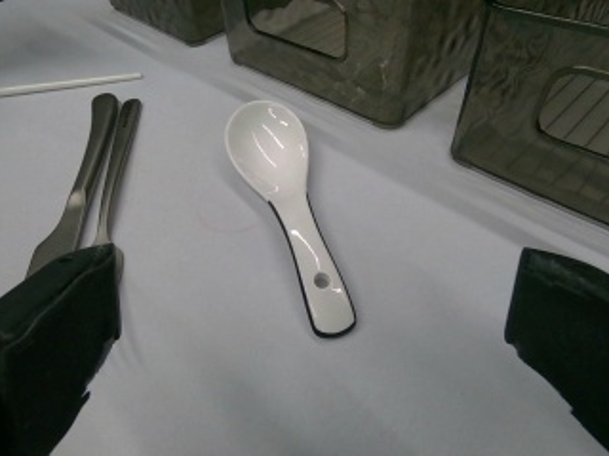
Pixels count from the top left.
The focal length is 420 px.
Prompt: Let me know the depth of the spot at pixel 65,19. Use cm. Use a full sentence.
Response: The distance between the lens and the spot at pixel 65,19 is 39.0 cm.

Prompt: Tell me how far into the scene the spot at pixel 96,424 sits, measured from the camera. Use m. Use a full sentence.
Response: From the lens, the spot at pixel 96,424 is about 0.137 m away.

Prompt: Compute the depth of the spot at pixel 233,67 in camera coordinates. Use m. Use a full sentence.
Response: Seen from the camera, the spot at pixel 233,67 lies at a depth of 0.302 m.

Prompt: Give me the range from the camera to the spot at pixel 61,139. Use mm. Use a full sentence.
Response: In this image, the depth of the spot at pixel 61,139 is roughly 254 mm.

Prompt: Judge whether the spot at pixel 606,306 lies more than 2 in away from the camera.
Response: yes

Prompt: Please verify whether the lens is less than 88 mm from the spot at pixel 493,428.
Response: no

